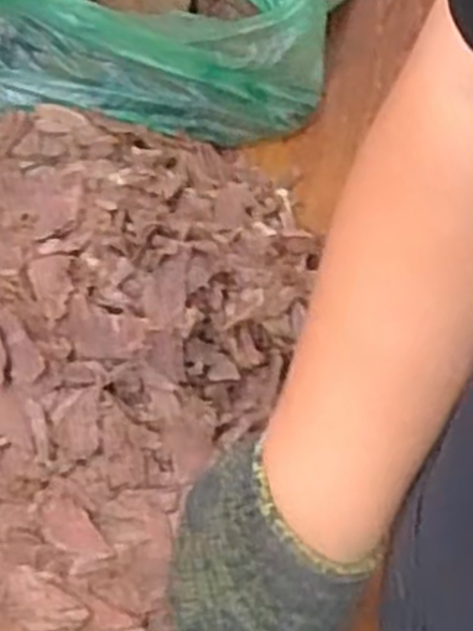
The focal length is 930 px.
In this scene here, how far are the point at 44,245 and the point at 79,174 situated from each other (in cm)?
6.6

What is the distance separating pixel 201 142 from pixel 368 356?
0.40 m

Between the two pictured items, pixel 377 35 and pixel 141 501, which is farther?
pixel 377 35

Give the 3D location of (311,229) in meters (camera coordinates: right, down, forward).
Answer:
(0.057, -0.066, 0.699)

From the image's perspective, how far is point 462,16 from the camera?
316mm

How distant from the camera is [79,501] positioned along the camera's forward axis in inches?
21.97

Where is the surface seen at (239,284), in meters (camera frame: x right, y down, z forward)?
(0.002, -0.021, 0.620)

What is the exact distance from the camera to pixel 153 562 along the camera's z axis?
556mm

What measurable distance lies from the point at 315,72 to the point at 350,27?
101 millimetres

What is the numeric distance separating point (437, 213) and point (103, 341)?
0.27m

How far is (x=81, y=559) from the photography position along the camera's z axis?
0.55 meters

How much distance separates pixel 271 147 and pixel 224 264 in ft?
0.56

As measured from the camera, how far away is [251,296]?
0.62 meters

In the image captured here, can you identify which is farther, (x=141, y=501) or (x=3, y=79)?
(x=3, y=79)

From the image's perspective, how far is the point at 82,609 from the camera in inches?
21.64

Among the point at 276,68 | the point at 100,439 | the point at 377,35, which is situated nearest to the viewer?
the point at 100,439

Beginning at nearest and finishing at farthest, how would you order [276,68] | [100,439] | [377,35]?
[100,439] → [276,68] → [377,35]

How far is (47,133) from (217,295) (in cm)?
18.9

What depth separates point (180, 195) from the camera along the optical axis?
0.64m

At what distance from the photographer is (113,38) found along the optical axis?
2.326 ft

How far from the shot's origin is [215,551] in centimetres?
43.0

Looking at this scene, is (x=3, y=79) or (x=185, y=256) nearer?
(x=185, y=256)

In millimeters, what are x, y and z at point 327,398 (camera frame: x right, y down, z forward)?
(37, 33, 378)
